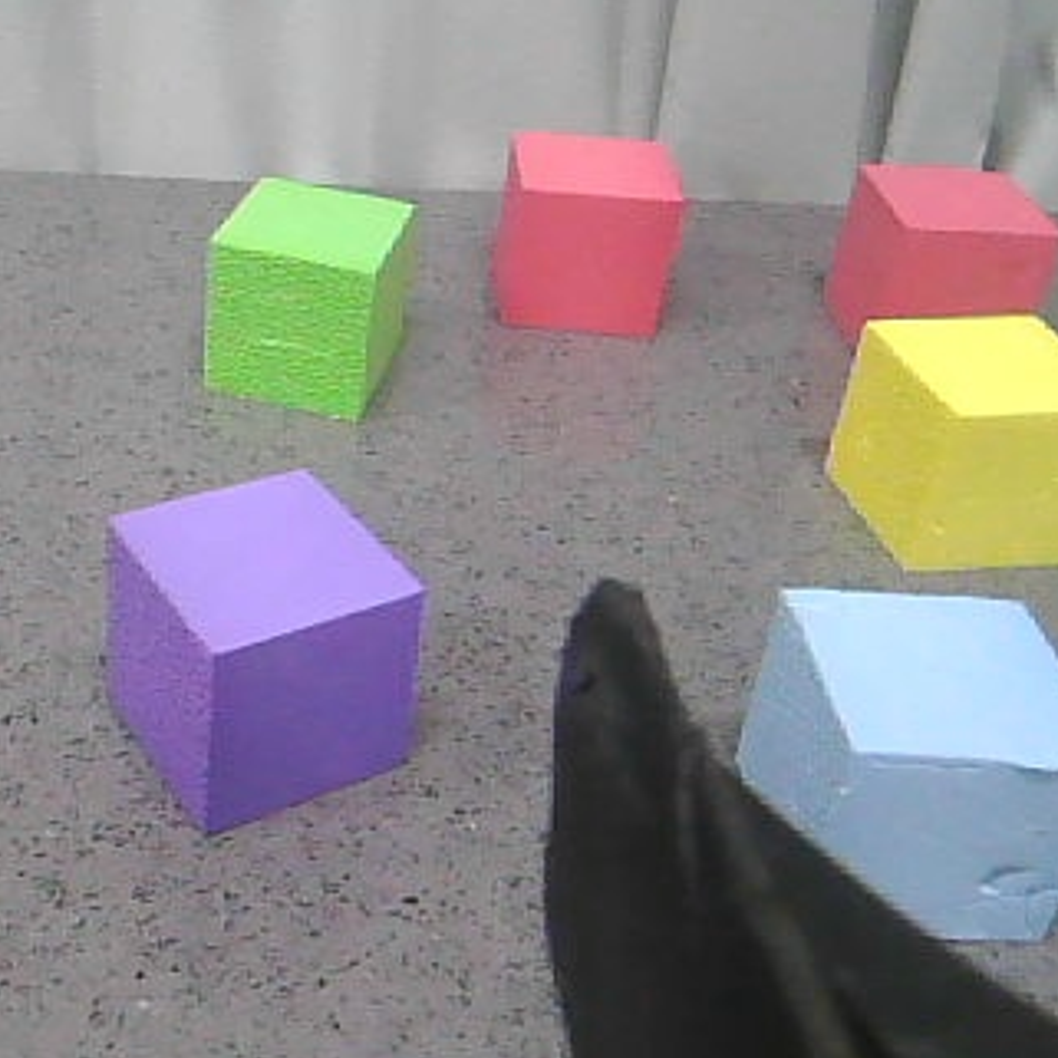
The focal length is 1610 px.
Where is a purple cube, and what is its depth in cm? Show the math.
Position in the image: (268, 621)
Edges: (229, 490), (306, 797)
Size in the image = sqrt((306 - 229)^2 + (797 - 490)^2) = 317 px
Real size ≈ 8.1 cm
Depth = focal length * real size / size in the image = 1610 * 8.1 / 317 = 41.1 cm
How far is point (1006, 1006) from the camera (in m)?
0.079
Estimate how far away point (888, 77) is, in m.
0.745
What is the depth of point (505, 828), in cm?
41.2
